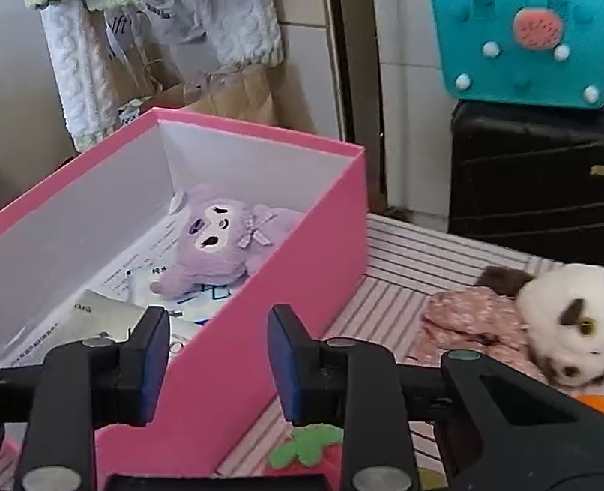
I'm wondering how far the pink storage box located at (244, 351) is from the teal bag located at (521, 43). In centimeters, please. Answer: 73.3 centimeters
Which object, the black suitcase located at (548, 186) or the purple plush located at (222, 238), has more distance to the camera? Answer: the black suitcase
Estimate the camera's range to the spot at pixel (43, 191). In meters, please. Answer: 0.390 meters
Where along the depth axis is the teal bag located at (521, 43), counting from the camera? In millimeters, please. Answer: 804 millimeters
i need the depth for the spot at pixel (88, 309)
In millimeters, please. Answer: 393 millimeters
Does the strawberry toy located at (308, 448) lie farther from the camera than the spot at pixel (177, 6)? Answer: no
